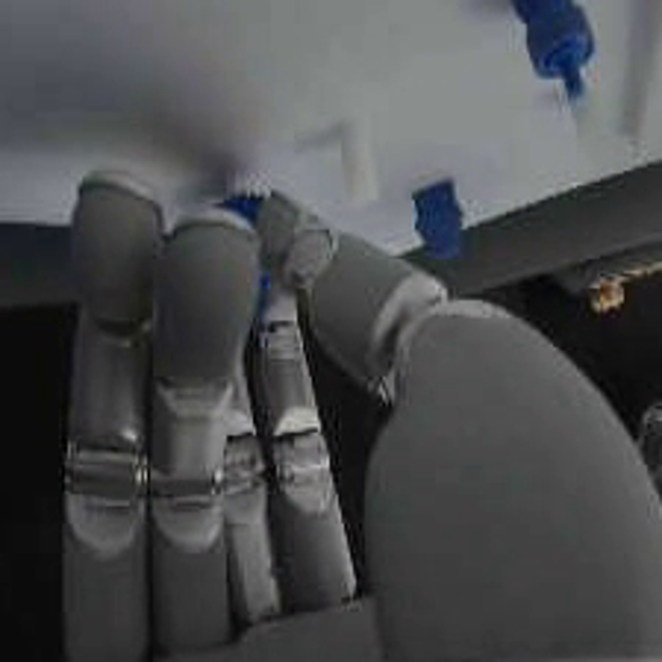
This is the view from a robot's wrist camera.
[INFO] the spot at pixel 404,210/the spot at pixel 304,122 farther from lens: the spot at pixel 404,210
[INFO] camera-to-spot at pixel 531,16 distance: 0.06 m
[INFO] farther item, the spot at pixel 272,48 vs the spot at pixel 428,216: the spot at pixel 428,216
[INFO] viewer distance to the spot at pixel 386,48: 0.08 m
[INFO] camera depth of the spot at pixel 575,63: 0.06 m
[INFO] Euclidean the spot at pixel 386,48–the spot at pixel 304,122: 0.03 m
